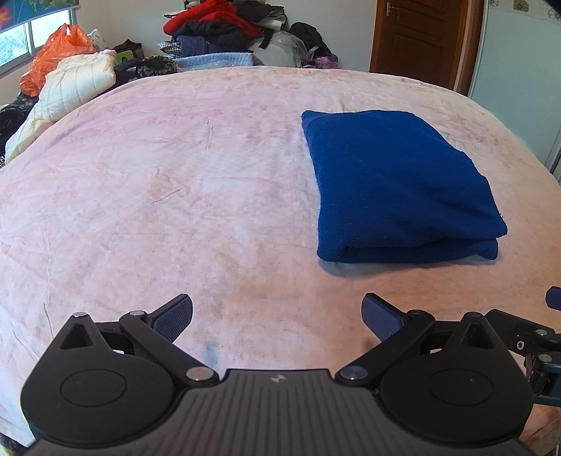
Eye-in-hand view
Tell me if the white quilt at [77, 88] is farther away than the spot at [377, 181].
Yes.
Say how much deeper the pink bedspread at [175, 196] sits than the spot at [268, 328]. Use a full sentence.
The additional distance from the camera to the pink bedspread at [175, 196], beyond the spot at [268, 328], is 95 millimetres.
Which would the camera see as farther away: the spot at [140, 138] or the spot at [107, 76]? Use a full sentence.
Between the spot at [140, 138] and the spot at [107, 76], the object deeper in the scene is the spot at [107, 76].
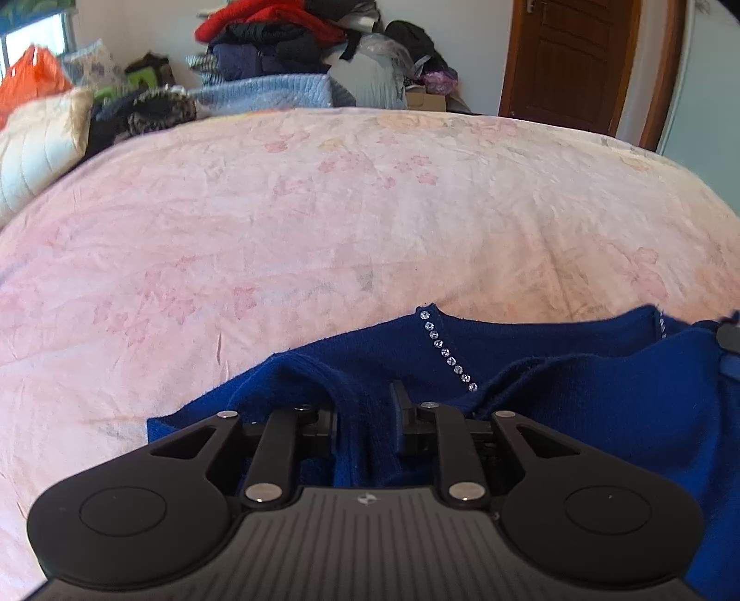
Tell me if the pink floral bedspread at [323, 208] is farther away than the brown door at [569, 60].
No.
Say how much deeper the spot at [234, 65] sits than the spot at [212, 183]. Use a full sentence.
The additional distance from the camera to the spot at [234, 65], beyond the spot at [212, 183], is 817 millimetres.
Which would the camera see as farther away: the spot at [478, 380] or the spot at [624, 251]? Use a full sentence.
Between the spot at [478, 380] and the spot at [624, 251], the object deeper in the scene is the spot at [624, 251].
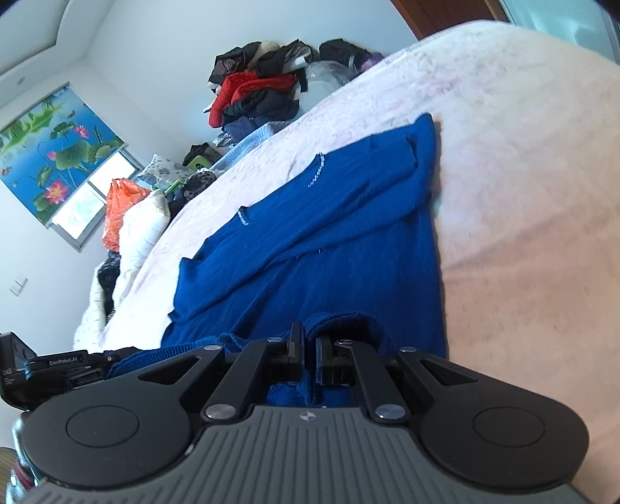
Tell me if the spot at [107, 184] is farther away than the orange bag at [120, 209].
Yes.
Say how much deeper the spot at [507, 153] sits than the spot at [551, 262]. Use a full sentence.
The additional distance from the camera to the spot at [507, 153], beyond the spot at [551, 262], is 67 millimetres.
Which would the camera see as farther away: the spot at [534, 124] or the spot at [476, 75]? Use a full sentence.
Between the spot at [534, 124] and the spot at [476, 75], the object deeper in the scene is the spot at [476, 75].
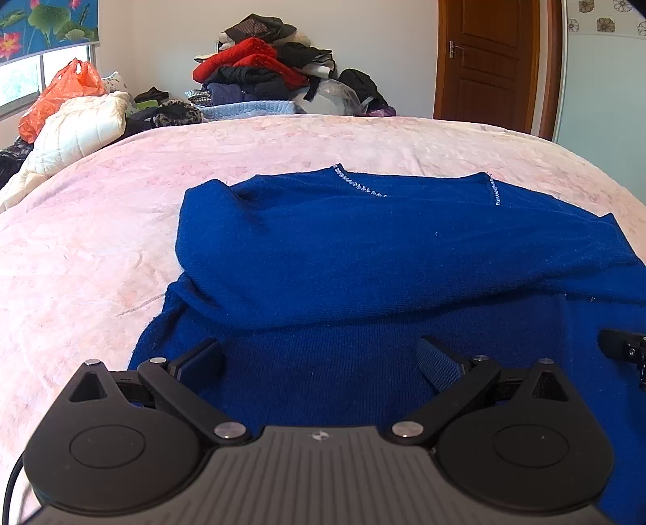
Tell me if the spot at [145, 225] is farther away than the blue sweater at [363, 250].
Yes.
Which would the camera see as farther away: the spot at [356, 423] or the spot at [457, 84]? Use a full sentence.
Between the spot at [356, 423] and the spot at [457, 84], the object deeper in the scene is the spot at [457, 84].
